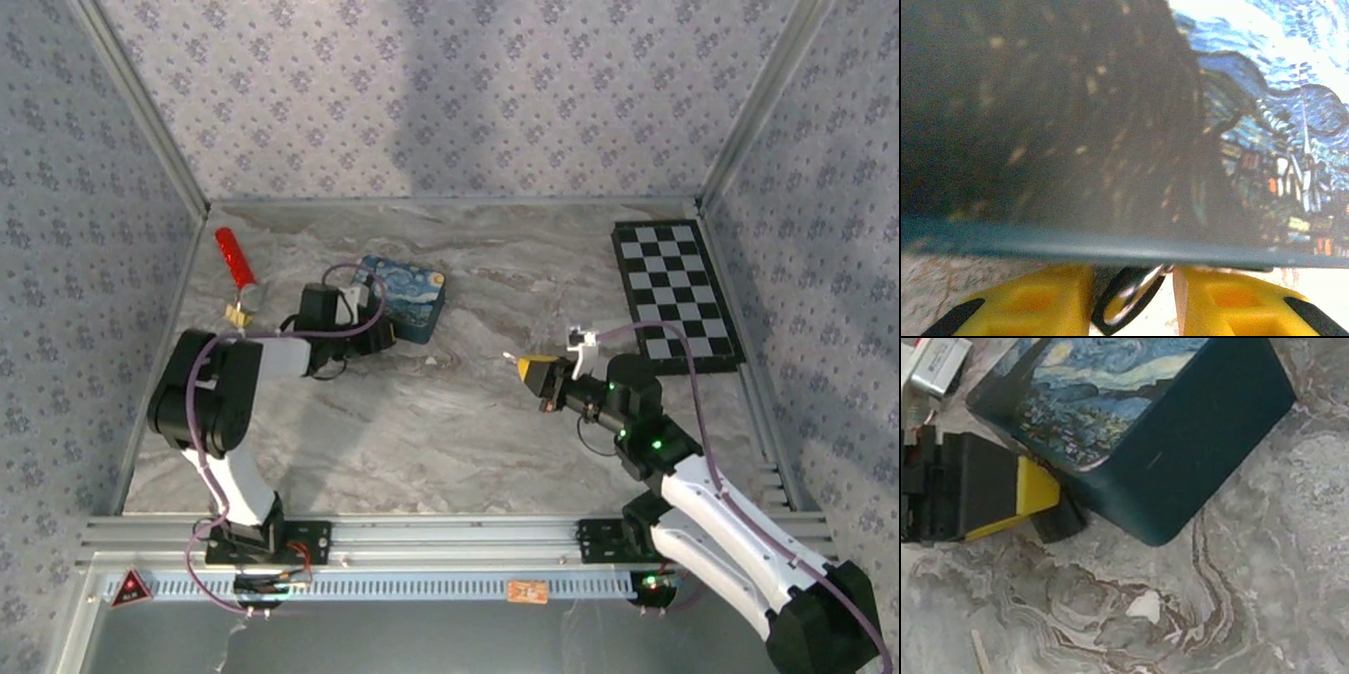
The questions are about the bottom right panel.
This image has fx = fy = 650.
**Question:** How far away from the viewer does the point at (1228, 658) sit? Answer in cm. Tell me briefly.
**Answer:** From the lens, the point at (1228, 658) is about 30.4 centimeters away.

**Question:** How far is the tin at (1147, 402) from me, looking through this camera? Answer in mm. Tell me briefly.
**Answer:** The z-distance from the camera to the tin at (1147, 402) is 328 millimeters.

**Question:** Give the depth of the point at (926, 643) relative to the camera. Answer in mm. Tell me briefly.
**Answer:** In camera coordinates, the point at (926, 643) has a depth of 419 millimeters.

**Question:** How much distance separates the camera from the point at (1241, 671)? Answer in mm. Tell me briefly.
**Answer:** The point at (1241, 671) is at a depth of 297 millimeters.

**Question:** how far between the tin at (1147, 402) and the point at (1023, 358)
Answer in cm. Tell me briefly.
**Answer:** As the crow flies, the tin at (1147, 402) to the point at (1023, 358) is 14.0 centimeters.

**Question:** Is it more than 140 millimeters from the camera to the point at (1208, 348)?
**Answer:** yes

